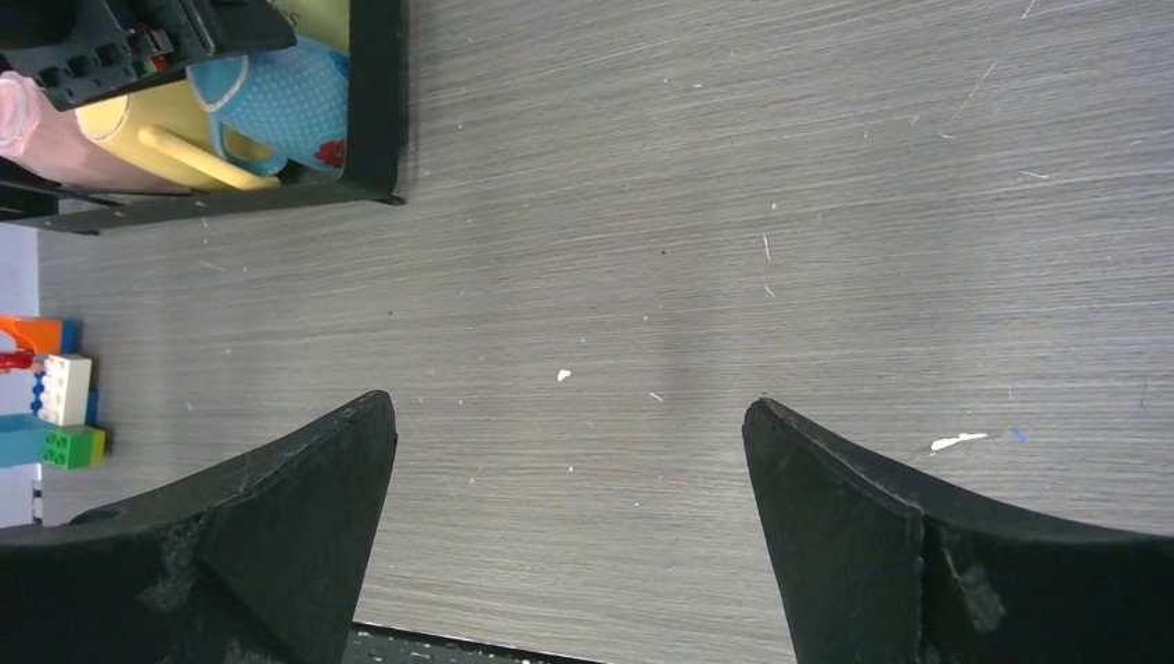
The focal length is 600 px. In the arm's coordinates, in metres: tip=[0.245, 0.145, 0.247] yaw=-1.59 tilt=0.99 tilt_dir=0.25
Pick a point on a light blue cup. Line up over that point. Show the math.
Light blue cup: at (270, 93)
Spot straight below the gripper: (717, 389)
Gap right in the image ≈ -0.235 m
Gap up in the image ≈ 0.176 m
Image right, in the arm's axes = (cos(yaw), sin(yaw)) = (cos(-1.59), sin(-1.59)) = (-0.019, -1.000)
Image up, in the arm's axes = (-sin(yaw), cos(yaw)) = (1.000, -0.019)
Move = gap right × image right + gap up × image up = -0.235 × (-0.019, -1.000) + 0.176 × (1.000, -0.019) = (0.180, 0.232) m
Goal = tip + move = (0.245, 0.145) + (0.180, 0.232) = (0.425, 0.377) m
Length of the move = √(0.180² + 0.232²) = 0.294 m
Already lined up (within 0.02 m)? 0.294 ≥ 0.02, so no
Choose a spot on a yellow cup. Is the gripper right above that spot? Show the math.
Yellow cup: at (148, 125)
Spot straight below the gripper: (717, 389)
Gap right in the image ≈ -0.339 m
Gap up in the image ≈ 0.172 m
Image right, in the arm's axes = (cos(yaw), sin(yaw)) = (cos(-1.59), sin(-1.59)) = (-0.019, -1.000)
Image up, in the arm's axes = (-sin(yaw), cos(yaw)) = (1.000, -0.019)
Move = gap right × image right + gap up × image up = -0.339 × (-0.019, -1.000) + 0.172 × (1.000, -0.019) = (0.178, 0.336) m
Goal = tip + move = (0.245, 0.145) + (0.178, 0.336) = (0.423, 0.481) m
Length of the move = √(0.178² + 0.336²) = 0.380 m
Lined up (within 0.02 m)? 0.380 ≥ 0.02, so no
